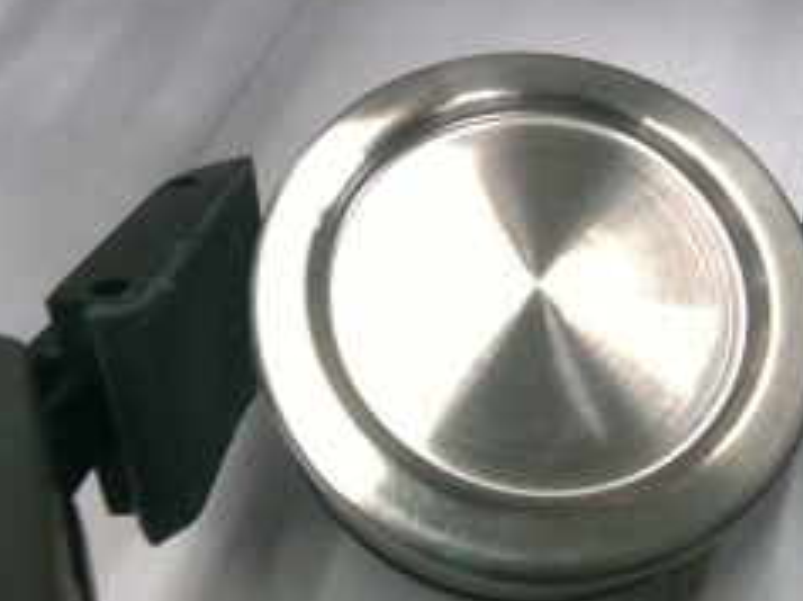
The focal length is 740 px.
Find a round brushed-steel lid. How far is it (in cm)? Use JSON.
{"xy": [538, 315], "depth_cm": 8.4}
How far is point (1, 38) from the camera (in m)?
0.131
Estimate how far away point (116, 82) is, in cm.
12.7
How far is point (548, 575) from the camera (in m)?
0.072
